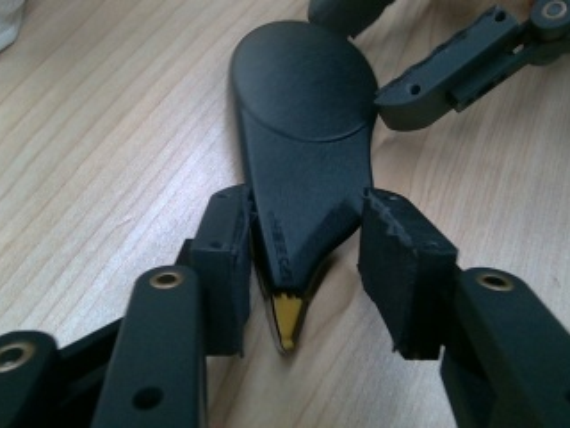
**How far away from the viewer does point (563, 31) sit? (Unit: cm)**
~10.2 centimeters

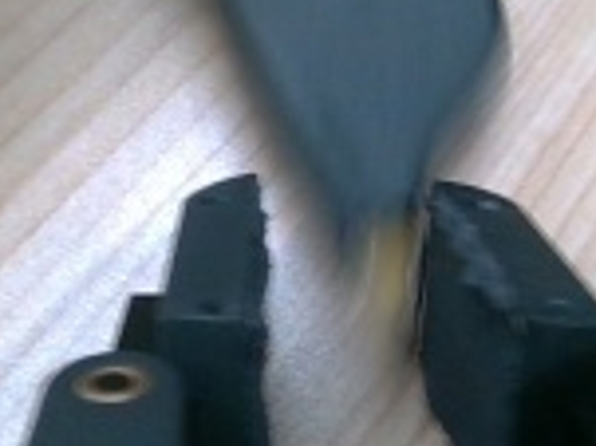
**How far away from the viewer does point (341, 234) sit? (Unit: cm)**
~11.2 centimeters

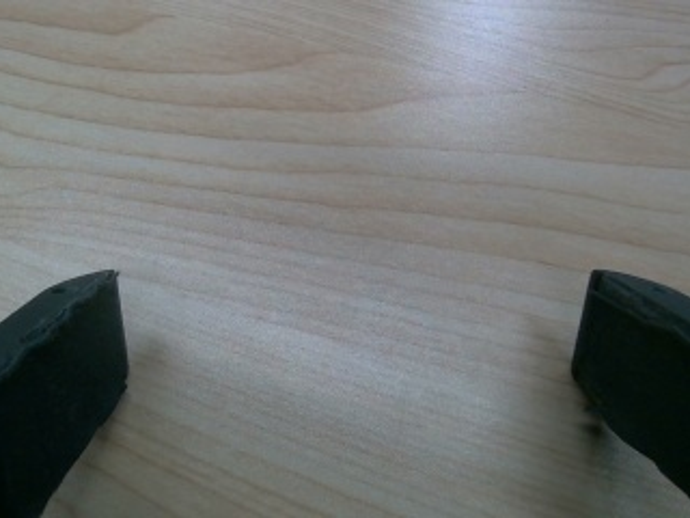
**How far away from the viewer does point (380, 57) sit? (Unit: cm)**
~13.8 centimeters

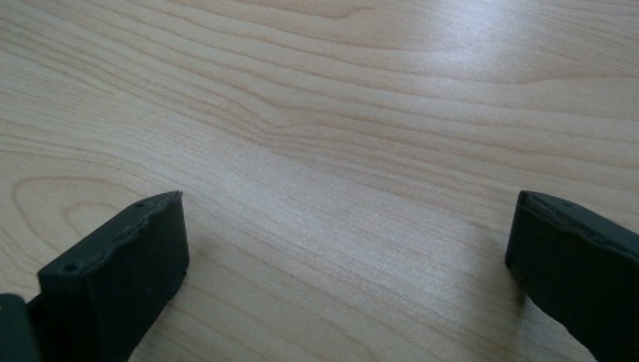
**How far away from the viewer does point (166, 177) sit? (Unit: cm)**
~10.8 centimeters

